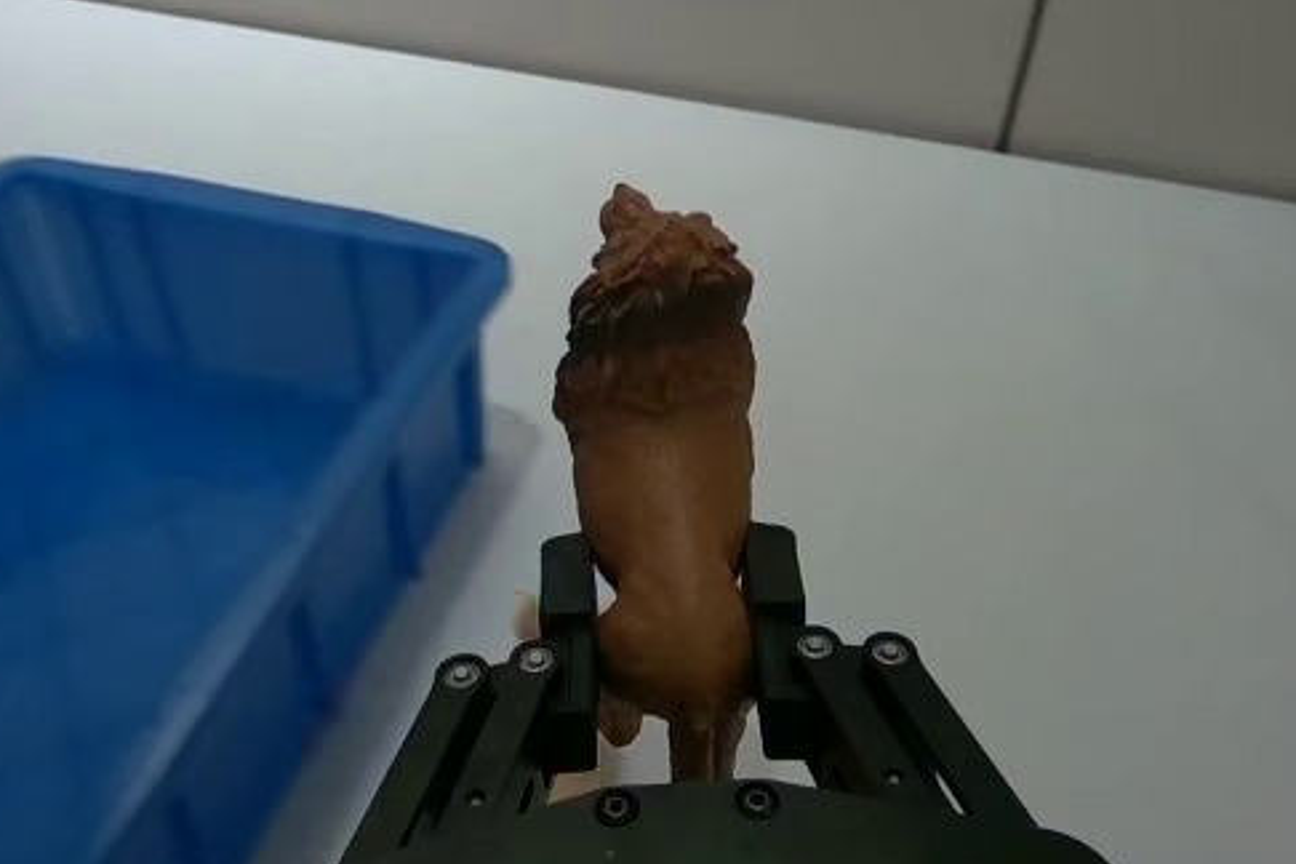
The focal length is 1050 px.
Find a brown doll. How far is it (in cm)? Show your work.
Position in the image: (657, 417)
Opposite edges: (648, 715), (658, 208)
Size in the image = √((658 − 648)² + (715 − 208)²) = 507 px
True size ≈ 7.7 cm
Depth = focal length × true size ÷ size in the image = 1050 × 7.7 ÷ 507 = 15.9 cm
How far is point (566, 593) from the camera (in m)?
0.156
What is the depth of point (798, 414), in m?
0.365
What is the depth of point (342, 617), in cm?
25.6
